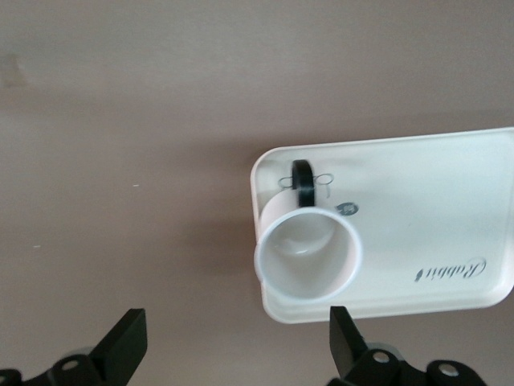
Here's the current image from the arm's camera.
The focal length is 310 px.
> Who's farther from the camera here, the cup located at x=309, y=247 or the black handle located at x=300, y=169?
cup
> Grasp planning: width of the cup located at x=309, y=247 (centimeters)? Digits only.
8.8
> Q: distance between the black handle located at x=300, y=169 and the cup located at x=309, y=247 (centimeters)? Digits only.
12.3
